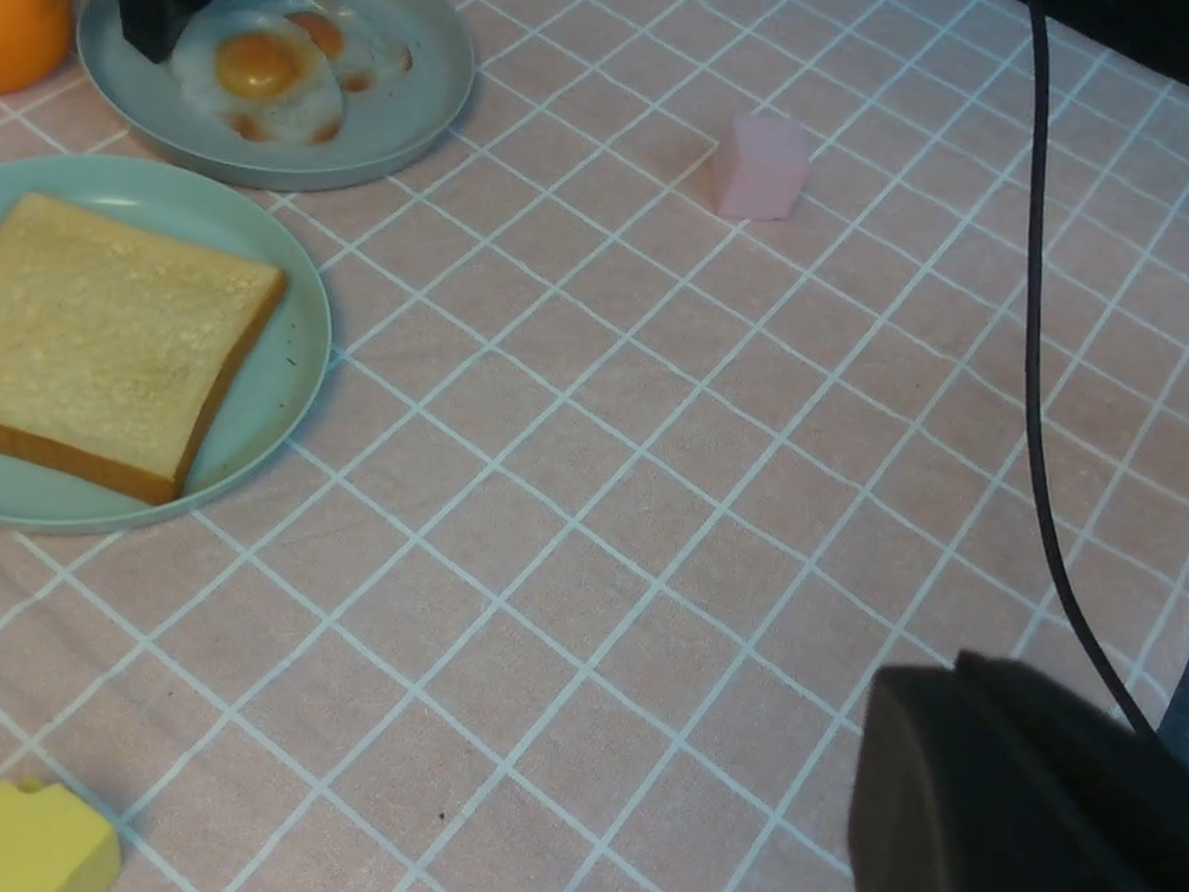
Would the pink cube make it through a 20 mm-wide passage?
no

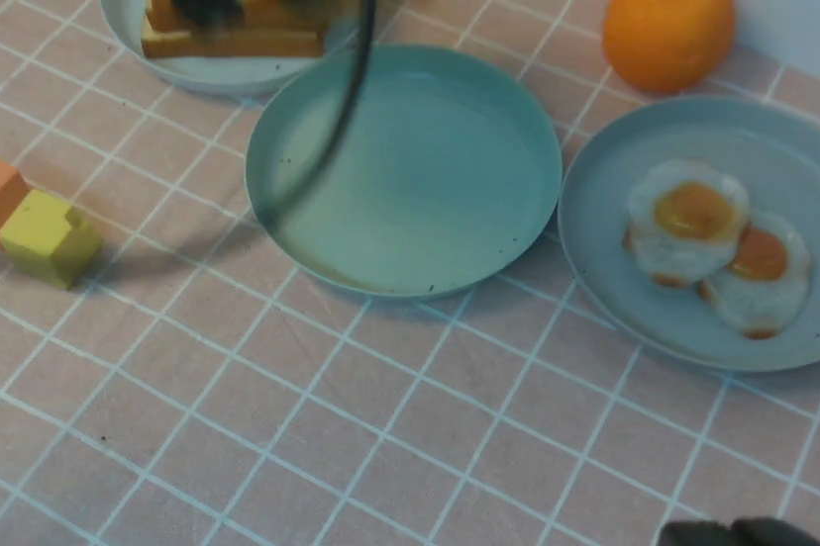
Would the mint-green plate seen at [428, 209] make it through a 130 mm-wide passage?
no

